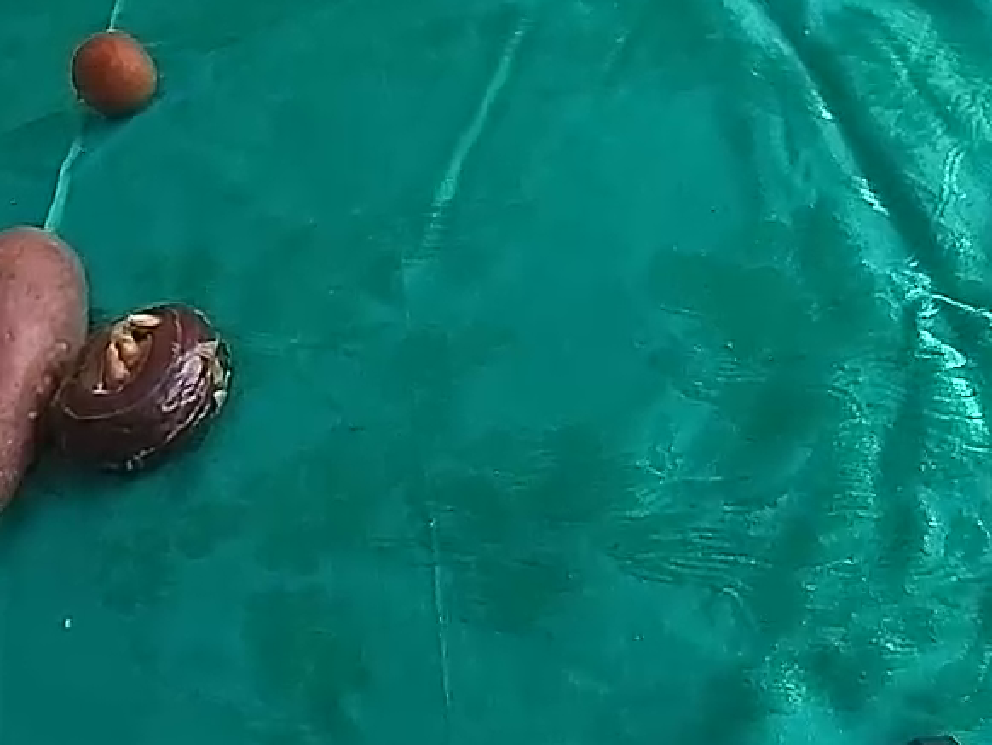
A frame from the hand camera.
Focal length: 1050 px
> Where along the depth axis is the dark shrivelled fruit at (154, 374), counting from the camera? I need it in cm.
Around 23.2 cm
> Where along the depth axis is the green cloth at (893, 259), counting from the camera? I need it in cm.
Around 21.4 cm
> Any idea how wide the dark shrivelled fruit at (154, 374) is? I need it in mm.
Around 47 mm
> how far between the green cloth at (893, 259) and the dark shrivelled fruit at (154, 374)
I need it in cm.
Around 16.8 cm
